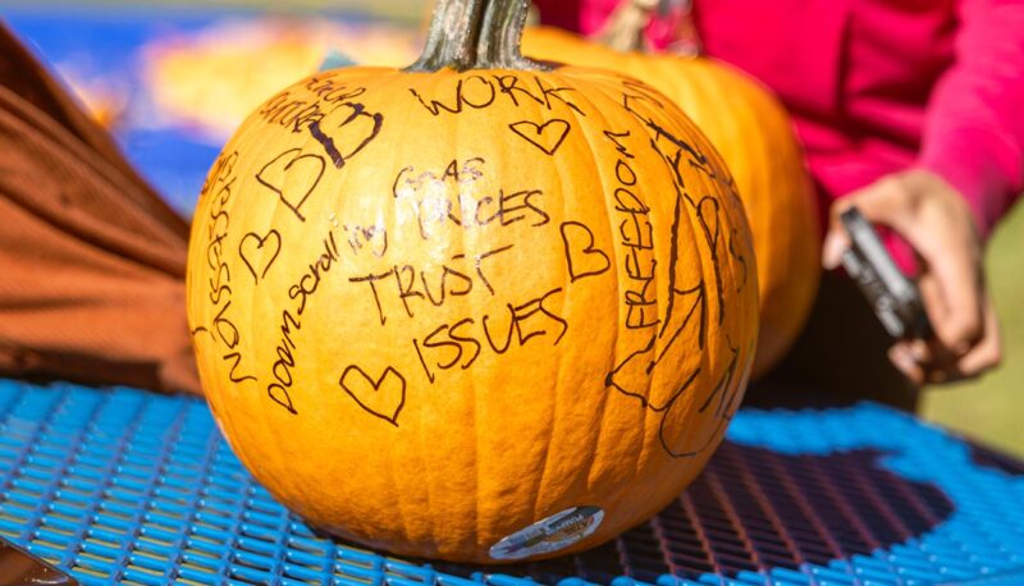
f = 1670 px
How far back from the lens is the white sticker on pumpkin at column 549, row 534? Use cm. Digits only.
72.3

